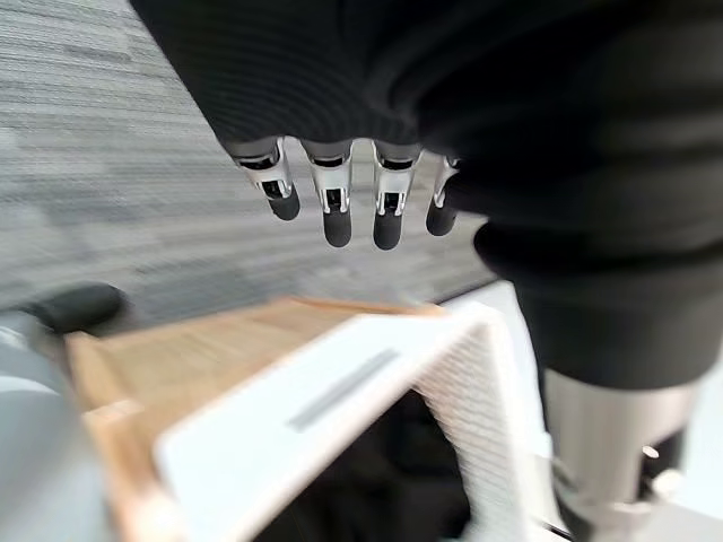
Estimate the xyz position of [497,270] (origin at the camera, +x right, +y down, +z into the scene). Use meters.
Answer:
(0.027, -0.005, 0.075)

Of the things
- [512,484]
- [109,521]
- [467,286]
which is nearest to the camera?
[109,521]

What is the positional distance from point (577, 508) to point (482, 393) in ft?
0.848

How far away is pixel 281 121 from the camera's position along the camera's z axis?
0.075 metres

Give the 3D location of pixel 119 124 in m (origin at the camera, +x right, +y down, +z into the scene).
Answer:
(-0.354, -0.239, 0.508)

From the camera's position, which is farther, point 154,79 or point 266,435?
point 154,79

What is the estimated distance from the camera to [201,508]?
0.174 meters

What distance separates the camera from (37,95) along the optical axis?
45.3 cm

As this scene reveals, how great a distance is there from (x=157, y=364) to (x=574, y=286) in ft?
1.370

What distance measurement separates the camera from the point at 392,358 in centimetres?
25.6

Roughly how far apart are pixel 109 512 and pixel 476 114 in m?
0.248

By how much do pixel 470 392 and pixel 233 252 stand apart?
1.533 ft

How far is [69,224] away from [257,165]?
1.693 feet

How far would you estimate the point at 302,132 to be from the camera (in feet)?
0.258

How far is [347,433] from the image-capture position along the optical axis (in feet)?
0.674

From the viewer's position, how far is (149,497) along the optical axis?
0.204 meters

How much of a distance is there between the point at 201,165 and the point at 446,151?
0.616m

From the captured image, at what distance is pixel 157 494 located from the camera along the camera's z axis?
21.1 cm

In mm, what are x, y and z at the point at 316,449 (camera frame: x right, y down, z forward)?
(-27, 86, 192)

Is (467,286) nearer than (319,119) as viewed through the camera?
No

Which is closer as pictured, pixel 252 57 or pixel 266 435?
pixel 252 57

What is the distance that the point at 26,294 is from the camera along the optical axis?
1.487 feet

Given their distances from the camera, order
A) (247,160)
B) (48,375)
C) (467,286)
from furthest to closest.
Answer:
(467,286)
(48,375)
(247,160)
